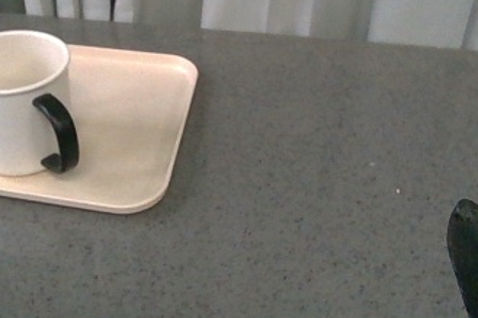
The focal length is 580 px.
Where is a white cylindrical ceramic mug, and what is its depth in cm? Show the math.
Position in the image: (7, 77)
Edges: (4, 33), (18, 174)
Span in pixels = √((18 - 4)² + (174 - 33)²) = 142 px
Physical span ≈ 12.1 cm
Depth = focal length · physical span / span in pixels = 580 · 12.1 / 142 = 49.4 cm
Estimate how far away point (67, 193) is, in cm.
45.3
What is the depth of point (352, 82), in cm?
60.1
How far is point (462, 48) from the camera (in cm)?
65.2
